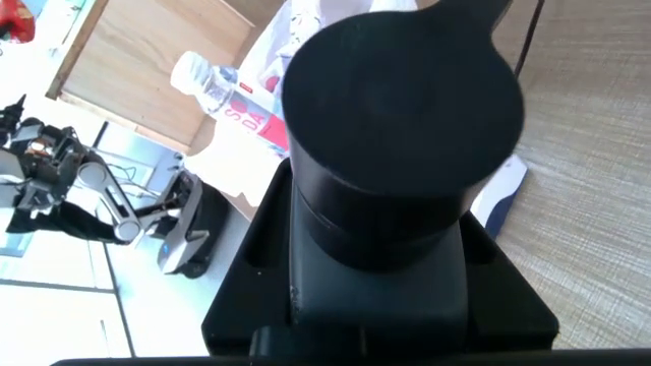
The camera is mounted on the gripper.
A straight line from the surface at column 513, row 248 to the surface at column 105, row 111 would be 71 centimeters long.
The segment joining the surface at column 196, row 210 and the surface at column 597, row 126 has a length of 173 centimeters.
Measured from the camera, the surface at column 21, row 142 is 161 centimeters away.
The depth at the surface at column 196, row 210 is 173 centimeters.
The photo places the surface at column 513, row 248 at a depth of 26 centimeters.
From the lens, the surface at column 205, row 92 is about 33 centimeters away.
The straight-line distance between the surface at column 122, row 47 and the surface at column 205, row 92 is 42 centimeters.
